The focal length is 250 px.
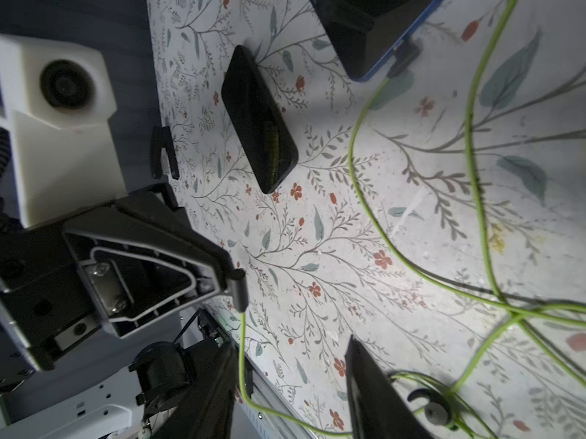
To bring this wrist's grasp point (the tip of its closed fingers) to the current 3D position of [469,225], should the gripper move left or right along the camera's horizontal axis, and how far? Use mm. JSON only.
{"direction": "right", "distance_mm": 101}

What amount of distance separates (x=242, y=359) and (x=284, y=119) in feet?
0.698

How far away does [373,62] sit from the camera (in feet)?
0.528

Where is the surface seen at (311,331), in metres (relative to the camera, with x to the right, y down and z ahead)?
(0.020, 0.114, 0.270)

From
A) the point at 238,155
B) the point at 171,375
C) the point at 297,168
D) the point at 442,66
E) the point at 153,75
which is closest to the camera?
the point at 442,66

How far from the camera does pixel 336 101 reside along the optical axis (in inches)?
7.69

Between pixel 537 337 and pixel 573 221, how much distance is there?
0.192 ft

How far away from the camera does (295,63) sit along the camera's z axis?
0.221m

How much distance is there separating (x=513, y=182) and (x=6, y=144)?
0.768ft

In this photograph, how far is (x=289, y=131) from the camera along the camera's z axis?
24.2 cm

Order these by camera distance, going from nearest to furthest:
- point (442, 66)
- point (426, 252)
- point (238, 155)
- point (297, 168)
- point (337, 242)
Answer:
1. point (442, 66)
2. point (426, 252)
3. point (337, 242)
4. point (297, 168)
5. point (238, 155)

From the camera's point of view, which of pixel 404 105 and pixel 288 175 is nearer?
pixel 404 105

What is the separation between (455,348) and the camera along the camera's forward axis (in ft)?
0.521

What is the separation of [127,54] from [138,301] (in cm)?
62.2

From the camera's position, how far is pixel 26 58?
0.091 metres

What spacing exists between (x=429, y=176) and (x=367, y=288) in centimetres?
9.6

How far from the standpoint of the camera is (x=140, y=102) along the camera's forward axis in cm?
56.4

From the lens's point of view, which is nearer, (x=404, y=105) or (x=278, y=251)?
(x=404, y=105)

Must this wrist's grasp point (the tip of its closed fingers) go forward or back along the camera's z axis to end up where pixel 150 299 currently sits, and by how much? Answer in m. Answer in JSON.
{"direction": "forward", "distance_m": 0.029}

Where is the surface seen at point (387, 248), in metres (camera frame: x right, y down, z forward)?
(0.070, 0.020, 0.184)

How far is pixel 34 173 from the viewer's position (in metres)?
0.109

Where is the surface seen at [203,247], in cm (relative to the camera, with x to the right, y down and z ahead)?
(-4.1, 1.2, 11.4)

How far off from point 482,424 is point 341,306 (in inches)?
4.48

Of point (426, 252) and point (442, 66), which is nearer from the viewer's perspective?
point (442, 66)

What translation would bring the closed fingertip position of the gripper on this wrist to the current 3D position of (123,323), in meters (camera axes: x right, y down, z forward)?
(-0.087, 0.000, 0.030)

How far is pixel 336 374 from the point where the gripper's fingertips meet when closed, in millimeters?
187

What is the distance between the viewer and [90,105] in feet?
0.373
